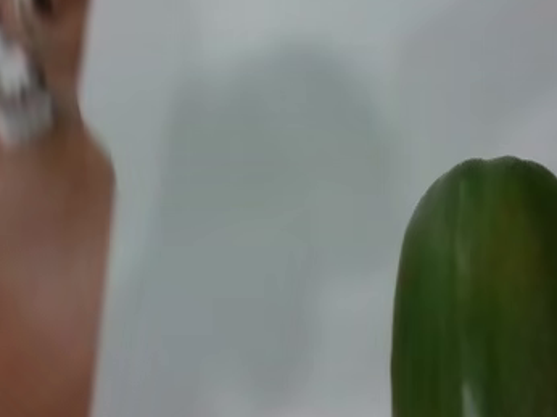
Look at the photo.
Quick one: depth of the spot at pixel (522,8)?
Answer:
43.0 cm.
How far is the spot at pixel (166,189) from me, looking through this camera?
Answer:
43.2 cm.
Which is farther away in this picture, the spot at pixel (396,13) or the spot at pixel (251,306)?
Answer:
The spot at pixel (396,13).
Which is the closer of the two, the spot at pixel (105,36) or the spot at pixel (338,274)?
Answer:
The spot at pixel (338,274).
